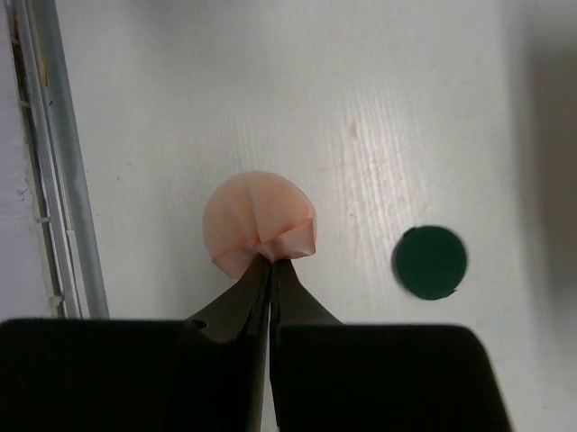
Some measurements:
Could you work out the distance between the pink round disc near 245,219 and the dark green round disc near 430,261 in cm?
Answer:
Best guess: 16.3 centimetres.
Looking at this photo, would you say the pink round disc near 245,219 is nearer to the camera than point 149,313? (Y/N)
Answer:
Y
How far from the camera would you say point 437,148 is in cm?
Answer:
Roughly 25.4 centimetres from the viewpoint.
